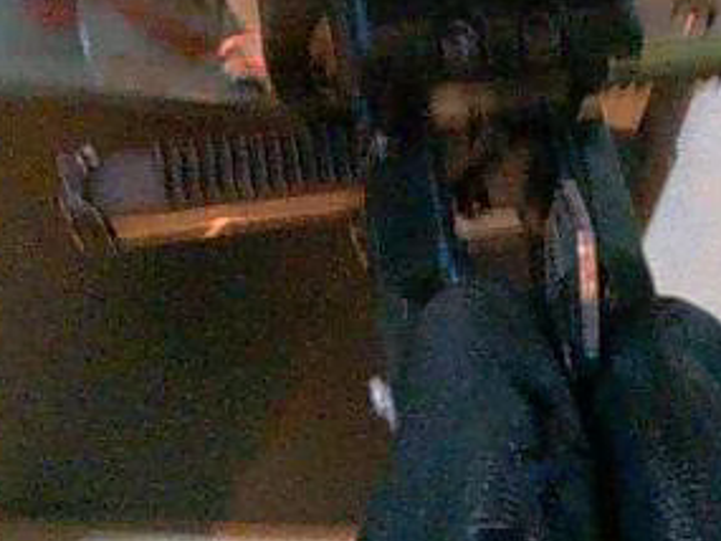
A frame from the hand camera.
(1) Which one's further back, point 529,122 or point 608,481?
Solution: Point 529,122
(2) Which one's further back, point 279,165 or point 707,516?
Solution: Point 279,165
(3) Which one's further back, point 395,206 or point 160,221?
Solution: Point 160,221
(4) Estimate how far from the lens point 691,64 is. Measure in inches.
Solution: 5.6 inches
